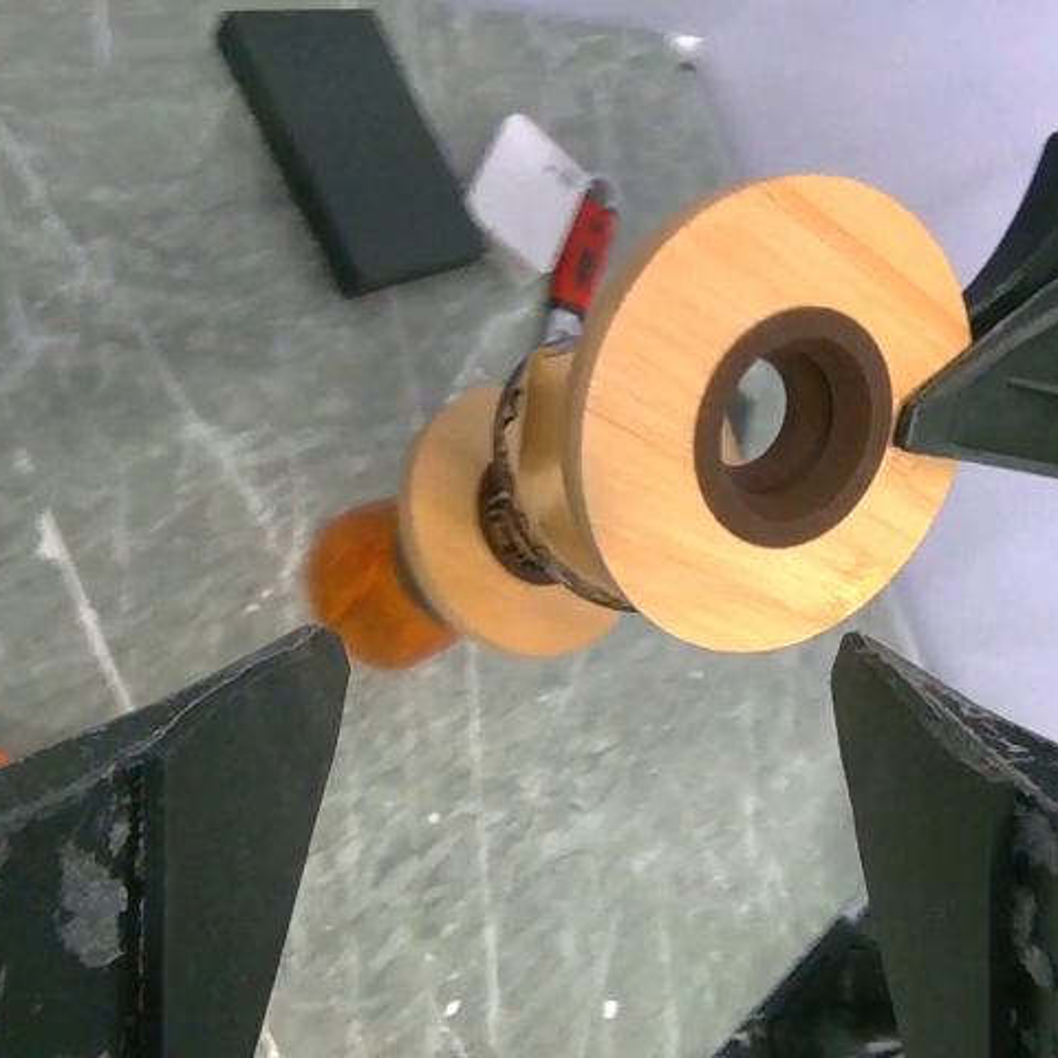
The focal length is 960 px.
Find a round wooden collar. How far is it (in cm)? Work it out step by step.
Pixel: (799, 276)
Edges: (731, 652), (792, 177)
Size in pixels = sqrt((792 - 731)^2 + (652 - 177)^2) = 479 px
Actual size: about 11.5 cm
Distance = focal length * actual size / size in pixels = 960 * 11.5 / 479 = 23.0 cm
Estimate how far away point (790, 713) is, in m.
0.718
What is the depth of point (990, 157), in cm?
73.8
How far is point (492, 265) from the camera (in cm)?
62.2
